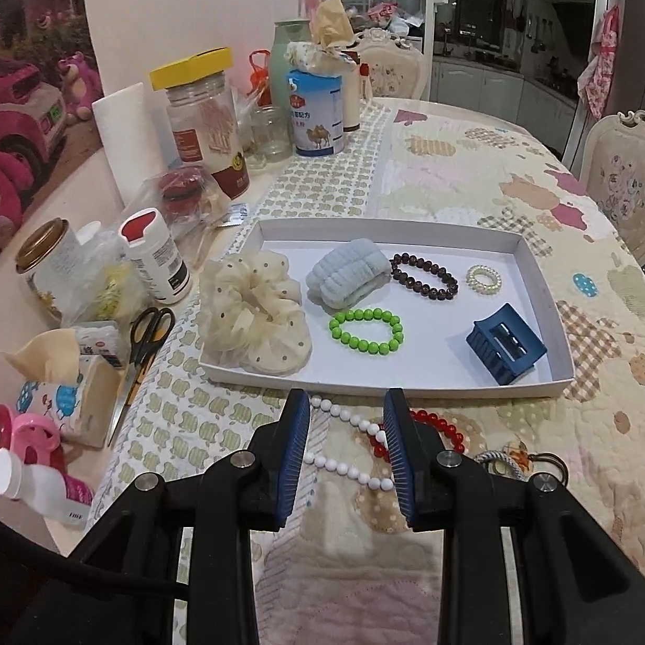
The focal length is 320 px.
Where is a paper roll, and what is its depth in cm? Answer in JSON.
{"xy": [125, 142], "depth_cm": 31.9}
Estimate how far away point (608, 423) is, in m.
0.23
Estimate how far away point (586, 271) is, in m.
0.37
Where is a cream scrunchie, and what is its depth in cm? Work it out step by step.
Position in the image: (254, 315)
Endpoints: (201, 326), (302, 306)
Apparent span = sqrt((302 - 201)^2 + (326 - 306)^2) = 103 px
Real span: about 9.4 cm
Distance = focal length * real span / apparent span = 320 * 9.4 / 103 = 29.2 cm
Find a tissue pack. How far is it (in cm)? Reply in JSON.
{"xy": [86, 399], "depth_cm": 22.5}
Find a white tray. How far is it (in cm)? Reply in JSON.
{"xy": [547, 299], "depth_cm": 30.0}
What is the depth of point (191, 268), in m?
0.38
